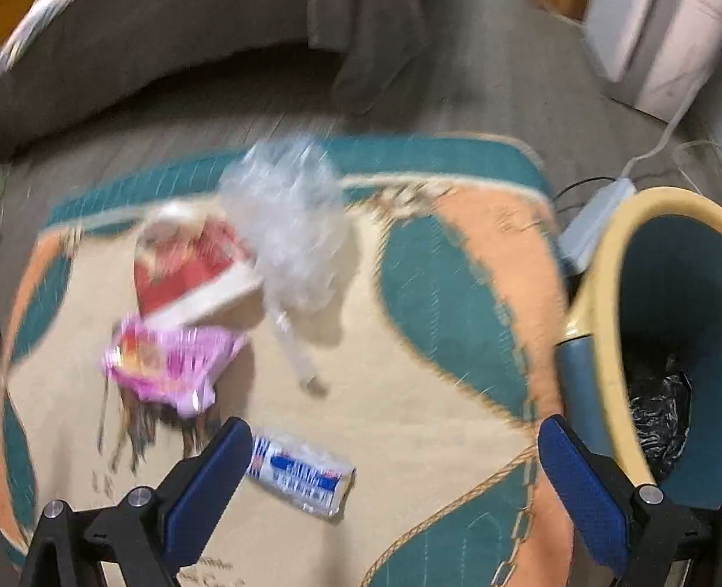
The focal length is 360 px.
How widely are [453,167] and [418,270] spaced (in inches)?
3.24

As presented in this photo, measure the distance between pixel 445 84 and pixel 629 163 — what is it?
41.8 cm

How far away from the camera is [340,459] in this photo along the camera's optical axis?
0.552ft

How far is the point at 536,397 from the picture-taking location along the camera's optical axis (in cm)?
16.1

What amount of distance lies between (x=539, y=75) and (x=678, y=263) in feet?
2.29

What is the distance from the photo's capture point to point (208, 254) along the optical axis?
0.678 ft

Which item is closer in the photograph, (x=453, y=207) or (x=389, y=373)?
(x=389, y=373)

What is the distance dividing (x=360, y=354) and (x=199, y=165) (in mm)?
210

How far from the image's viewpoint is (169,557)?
52 millimetres

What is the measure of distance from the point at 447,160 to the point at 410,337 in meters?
0.13

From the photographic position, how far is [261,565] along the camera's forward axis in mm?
148

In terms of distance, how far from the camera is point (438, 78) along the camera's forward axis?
0.67 meters

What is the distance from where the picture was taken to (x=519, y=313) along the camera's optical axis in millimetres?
183

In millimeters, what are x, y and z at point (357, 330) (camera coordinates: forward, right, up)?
(197, -2, -21)

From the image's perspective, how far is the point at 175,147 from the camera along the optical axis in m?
0.68

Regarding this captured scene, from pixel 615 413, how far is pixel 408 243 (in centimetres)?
14.8

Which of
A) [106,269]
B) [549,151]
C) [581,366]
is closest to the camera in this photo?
[581,366]

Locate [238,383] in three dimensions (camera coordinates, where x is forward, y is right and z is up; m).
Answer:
(0.196, -0.073, -0.051)

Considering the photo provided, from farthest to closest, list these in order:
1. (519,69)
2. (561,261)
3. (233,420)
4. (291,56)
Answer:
(291,56), (519,69), (561,261), (233,420)

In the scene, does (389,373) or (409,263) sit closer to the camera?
(389,373)

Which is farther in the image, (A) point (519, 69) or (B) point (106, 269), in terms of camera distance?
(A) point (519, 69)

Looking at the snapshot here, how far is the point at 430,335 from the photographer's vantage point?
18.7 centimetres

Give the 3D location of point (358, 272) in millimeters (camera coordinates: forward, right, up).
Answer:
(211, -2, 12)
